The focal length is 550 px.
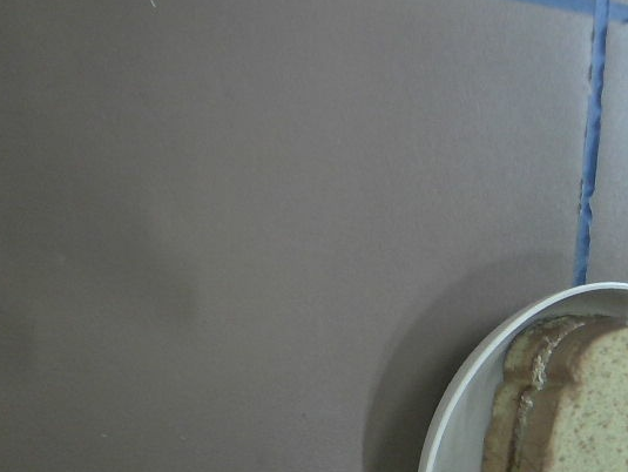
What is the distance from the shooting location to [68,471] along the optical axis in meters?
0.212

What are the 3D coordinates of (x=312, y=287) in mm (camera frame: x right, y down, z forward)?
(-1, 23, 245)

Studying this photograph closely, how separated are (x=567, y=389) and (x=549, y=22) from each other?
0.180 meters

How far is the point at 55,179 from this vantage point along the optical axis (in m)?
0.202

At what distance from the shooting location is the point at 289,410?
246 millimetres

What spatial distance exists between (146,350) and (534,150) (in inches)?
8.40

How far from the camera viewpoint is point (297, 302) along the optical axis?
243 millimetres

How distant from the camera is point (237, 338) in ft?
0.767

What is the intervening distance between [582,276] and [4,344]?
0.284 meters

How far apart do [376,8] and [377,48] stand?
0.017 metres

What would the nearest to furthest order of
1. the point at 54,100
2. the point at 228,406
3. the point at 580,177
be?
the point at 54,100 < the point at 228,406 < the point at 580,177

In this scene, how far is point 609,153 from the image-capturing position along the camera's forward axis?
0.305 metres

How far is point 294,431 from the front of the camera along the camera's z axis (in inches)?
9.74

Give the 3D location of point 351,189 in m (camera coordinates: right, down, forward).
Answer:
(0.017, -0.021, 0.248)

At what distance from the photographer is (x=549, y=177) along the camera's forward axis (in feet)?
0.954

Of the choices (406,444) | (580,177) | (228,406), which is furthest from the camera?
(580,177)

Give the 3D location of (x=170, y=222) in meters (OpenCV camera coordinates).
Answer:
(-0.058, -0.005, 0.219)

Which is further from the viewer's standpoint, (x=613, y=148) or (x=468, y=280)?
(x=613, y=148)

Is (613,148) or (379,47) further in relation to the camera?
(613,148)

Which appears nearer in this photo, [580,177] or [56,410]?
[56,410]

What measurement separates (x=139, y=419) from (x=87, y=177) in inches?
3.94

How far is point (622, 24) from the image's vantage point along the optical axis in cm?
30.1

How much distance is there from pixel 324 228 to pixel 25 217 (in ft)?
0.398
